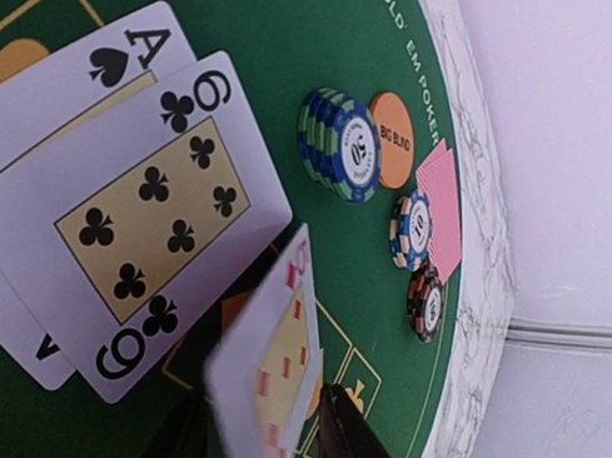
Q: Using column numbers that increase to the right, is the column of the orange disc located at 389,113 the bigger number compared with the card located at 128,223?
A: yes
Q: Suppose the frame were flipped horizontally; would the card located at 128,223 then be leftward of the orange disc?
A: no
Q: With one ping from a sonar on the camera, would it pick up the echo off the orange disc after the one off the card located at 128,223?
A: yes
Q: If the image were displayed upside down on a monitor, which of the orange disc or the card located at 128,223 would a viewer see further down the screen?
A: the orange disc
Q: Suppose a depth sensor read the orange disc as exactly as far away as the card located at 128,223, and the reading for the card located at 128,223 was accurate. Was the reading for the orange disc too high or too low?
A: too low
